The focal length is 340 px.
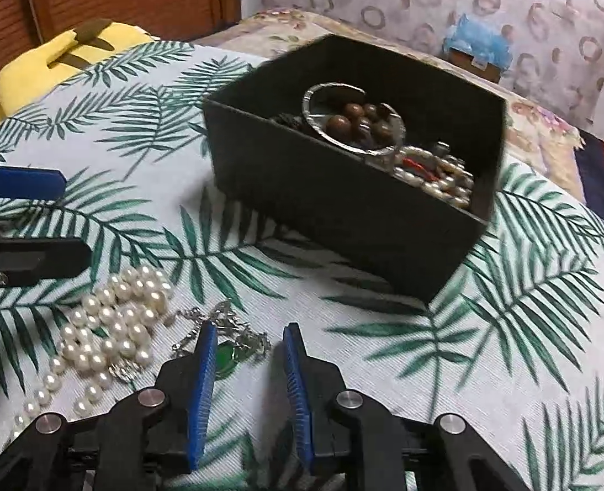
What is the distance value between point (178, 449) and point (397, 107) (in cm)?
22.2

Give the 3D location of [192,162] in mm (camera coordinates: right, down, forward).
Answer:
(-65, -51, 194)

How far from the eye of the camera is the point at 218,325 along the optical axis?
0.134m

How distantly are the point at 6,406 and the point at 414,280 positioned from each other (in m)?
0.191

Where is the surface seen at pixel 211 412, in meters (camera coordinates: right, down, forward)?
(-0.032, 0.062, 0.112)

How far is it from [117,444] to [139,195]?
14.9cm

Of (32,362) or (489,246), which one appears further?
(489,246)

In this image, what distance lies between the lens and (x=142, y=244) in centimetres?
15.5

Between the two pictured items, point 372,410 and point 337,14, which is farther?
point 337,14

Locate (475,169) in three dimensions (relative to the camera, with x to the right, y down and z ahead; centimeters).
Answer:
(11.6, -4.9, 20.0)

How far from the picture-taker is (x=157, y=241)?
0.157 m

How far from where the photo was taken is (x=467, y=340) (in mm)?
138

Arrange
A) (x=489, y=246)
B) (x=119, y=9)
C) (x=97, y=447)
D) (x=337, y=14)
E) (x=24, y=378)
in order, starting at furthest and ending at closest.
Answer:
(x=337, y=14)
(x=119, y=9)
(x=489, y=246)
(x=24, y=378)
(x=97, y=447)

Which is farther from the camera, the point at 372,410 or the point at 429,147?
the point at 429,147

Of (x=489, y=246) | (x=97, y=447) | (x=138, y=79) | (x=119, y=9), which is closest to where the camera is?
(x=97, y=447)

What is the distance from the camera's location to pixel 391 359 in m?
0.131

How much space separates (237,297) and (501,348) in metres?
0.126

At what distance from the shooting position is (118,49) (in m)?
0.513

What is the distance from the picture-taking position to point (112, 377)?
113 millimetres

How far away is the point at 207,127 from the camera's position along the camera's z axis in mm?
146

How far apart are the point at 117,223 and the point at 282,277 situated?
0.305 ft

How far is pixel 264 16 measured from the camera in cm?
111.0

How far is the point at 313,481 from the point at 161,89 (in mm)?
296
